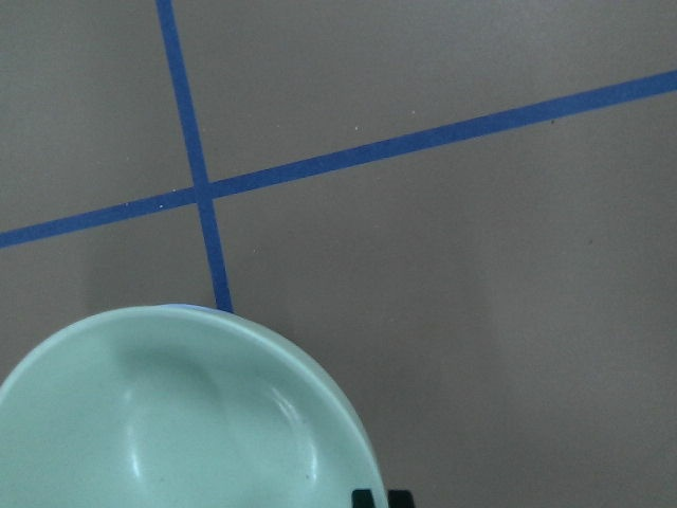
the spot at <587, 424> depth estimate	25.3 centimeters
measured depth of the spot at <499, 122>	25.9 centimeters
depth at the spot at <261, 264>	28.8 centimeters
sensor-to-spot at <654, 237> distance	24.6 centimeters
3D distance between the spot at <444, 158> and the spot at <592, 112>	7.7 centimeters
range to the spot at <444, 158>	26.5 centimeters
